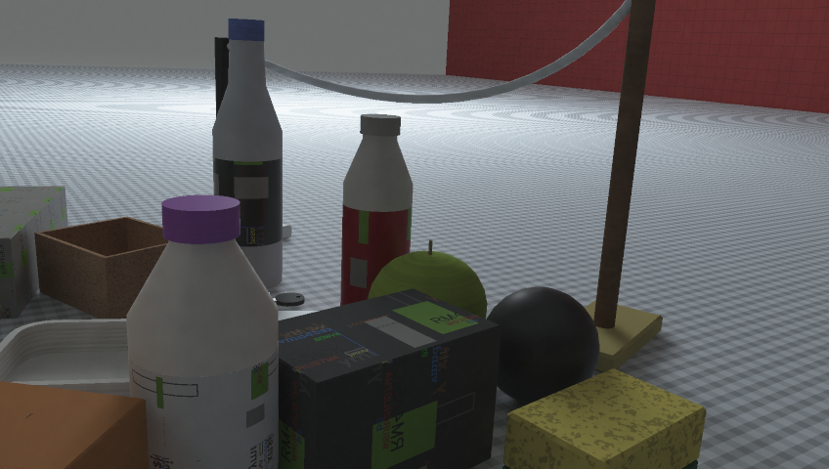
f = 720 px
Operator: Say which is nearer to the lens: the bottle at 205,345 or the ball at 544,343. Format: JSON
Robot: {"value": "bottle"}
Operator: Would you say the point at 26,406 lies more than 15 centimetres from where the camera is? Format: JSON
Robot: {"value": true}
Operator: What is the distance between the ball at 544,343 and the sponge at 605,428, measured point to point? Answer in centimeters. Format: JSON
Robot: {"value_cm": 7.3}
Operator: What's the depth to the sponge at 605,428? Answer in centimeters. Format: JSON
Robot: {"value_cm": 35.5}
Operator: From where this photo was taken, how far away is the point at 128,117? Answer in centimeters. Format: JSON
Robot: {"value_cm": 187.6}
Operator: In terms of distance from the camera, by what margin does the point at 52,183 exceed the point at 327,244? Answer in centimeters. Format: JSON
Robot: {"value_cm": 24.5}
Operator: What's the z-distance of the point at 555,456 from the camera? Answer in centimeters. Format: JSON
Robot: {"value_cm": 34.5}
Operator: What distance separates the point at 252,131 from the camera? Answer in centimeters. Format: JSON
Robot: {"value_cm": 60.2}
